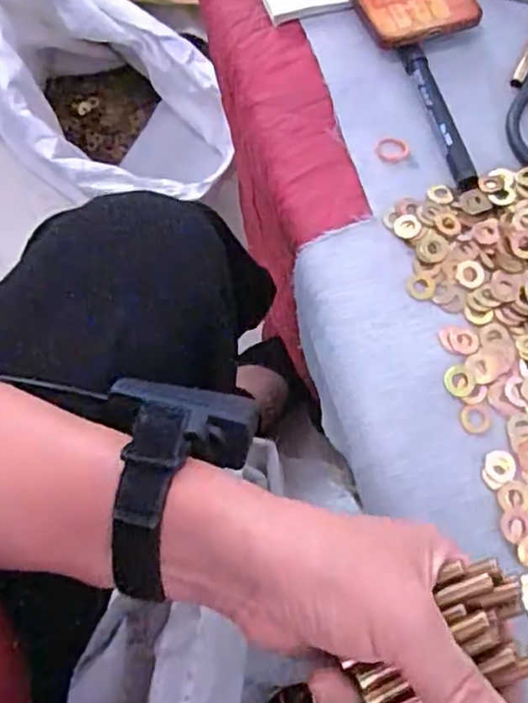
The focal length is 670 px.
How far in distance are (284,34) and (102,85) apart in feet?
1.758

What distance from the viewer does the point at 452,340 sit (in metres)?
0.369

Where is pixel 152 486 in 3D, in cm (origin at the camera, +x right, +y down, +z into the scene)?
(-4.4, 5.3, 28.7)

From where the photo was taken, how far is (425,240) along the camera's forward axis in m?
0.389

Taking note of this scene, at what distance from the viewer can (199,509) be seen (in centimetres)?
28.0

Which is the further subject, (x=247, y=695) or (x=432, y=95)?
(x=247, y=695)

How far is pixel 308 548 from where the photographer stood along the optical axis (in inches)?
10.53

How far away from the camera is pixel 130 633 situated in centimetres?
41.0

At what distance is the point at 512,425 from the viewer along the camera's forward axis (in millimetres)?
351

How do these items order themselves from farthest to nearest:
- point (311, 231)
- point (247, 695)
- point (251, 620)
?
1. point (247, 695)
2. point (311, 231)
3. point (251, 620)

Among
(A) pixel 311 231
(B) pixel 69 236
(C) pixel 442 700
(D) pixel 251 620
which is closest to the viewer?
(C) pixel 442 700

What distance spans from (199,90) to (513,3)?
13.69 inches

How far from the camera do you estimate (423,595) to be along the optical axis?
0.263 metres

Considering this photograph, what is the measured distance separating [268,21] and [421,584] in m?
0.374

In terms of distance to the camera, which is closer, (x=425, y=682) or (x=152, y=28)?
(x=425, y=682)

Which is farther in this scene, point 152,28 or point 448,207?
point 152,28

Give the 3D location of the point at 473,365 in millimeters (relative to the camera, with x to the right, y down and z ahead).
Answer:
(114, 7, 359)

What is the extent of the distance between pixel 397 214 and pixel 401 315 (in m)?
0.066

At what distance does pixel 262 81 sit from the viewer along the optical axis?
0.440 m

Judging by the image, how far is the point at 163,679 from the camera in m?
0.360

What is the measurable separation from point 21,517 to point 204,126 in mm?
570

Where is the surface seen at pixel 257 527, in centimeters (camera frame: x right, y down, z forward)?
(-0.2, 6.8, 27.5)

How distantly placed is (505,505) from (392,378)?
8.4 cm
